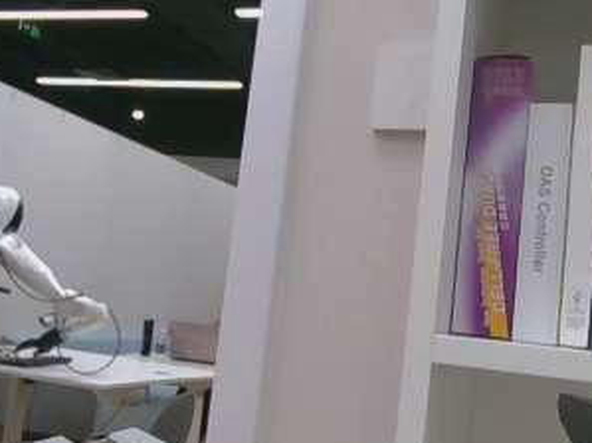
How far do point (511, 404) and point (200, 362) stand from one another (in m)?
3.811

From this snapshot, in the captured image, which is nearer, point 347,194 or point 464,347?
point 464,347

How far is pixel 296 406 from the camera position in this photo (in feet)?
2.531

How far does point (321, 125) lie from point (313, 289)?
169 millimetres

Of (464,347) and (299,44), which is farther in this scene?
(299,44)

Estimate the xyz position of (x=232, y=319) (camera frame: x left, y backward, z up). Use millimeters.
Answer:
(64, -799, -100)

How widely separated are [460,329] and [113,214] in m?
5.129

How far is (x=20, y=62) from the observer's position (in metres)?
7.209

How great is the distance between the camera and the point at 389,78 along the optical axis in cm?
78.3

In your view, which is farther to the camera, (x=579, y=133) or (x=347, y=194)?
(x=347, y=194)

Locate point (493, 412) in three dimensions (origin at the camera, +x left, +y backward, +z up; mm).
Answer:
(-180, -698, -174)

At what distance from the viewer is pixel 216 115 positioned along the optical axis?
698.3 cm

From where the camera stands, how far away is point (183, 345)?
14.860 ft

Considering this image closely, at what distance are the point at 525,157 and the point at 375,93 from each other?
26.9 cm

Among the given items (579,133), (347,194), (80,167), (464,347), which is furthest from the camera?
(80,167)

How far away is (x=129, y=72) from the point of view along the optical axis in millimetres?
7128

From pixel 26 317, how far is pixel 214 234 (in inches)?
91.58

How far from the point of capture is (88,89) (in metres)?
7.215

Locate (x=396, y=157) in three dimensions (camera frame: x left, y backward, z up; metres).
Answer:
(-0.101, -0.773, 0.064)

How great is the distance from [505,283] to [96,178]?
16.577 feet

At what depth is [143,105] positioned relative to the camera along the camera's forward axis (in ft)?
23.676

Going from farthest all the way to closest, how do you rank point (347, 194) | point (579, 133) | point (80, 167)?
point (80, 167) → point (347, 194) → point (579, 133)

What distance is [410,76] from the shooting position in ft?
2.546
